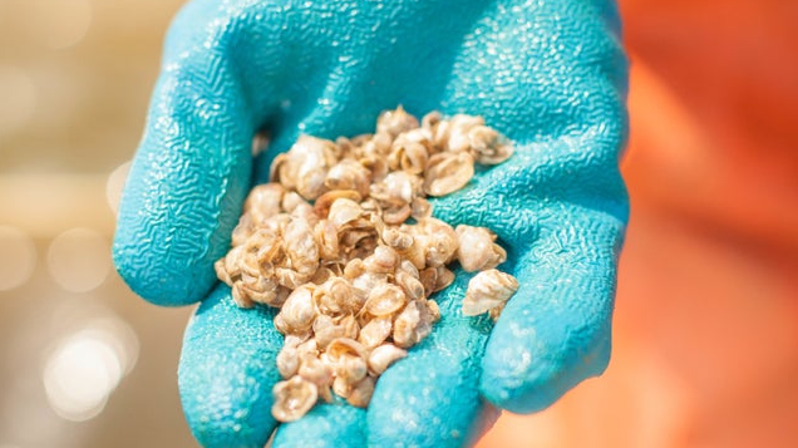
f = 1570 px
Comparing point column 673, row 109 and the blue rubber glove at column 326, row 77, the more distant object is point column 673, row 109.
Comparing the pile of oyster seed at column 361, row 250 and point column 739, row 374, the more distant object is point column 739, row 374.
The distance from the camera to the glove finger at column 185, row 183 is 15.7 inches.
As the crow flies, the blue rubber glove at column 326, row 77 to the glove finger at column 185, row 183 is 2.1 inches.
From where the picture was taken, point column 190, row 285 is about 16.0 inches away.
